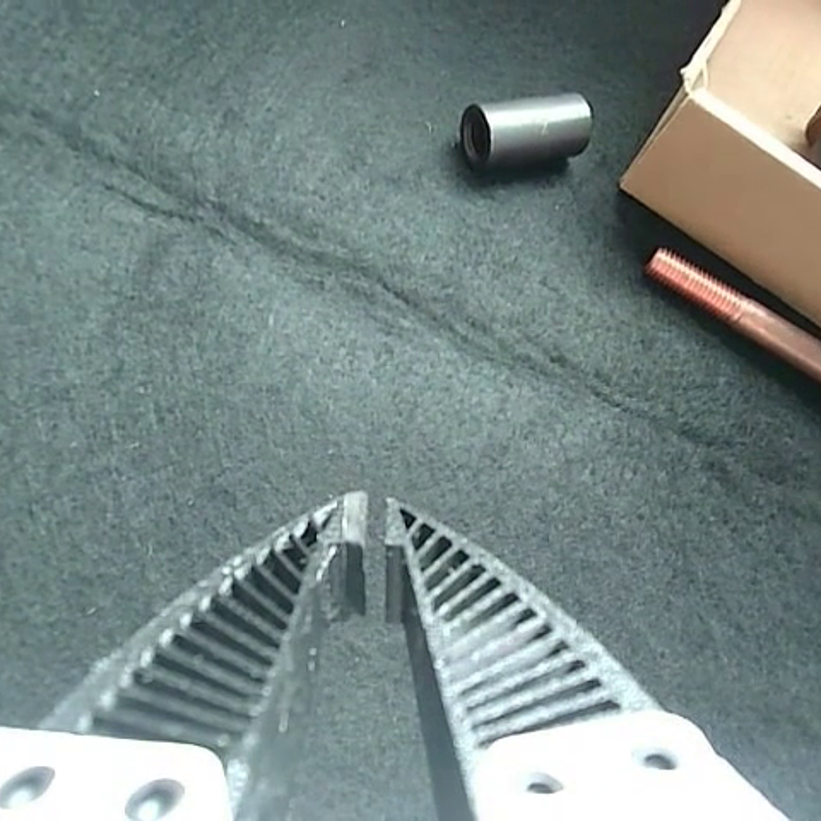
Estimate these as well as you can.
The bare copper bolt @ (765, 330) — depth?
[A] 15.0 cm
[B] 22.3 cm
B
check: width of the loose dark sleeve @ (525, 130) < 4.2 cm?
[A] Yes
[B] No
A
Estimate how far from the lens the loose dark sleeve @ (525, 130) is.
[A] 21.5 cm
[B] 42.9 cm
A
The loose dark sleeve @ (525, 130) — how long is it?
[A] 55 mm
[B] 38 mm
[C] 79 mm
B
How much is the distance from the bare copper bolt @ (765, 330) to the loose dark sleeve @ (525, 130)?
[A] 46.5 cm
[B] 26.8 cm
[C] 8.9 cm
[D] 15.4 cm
C
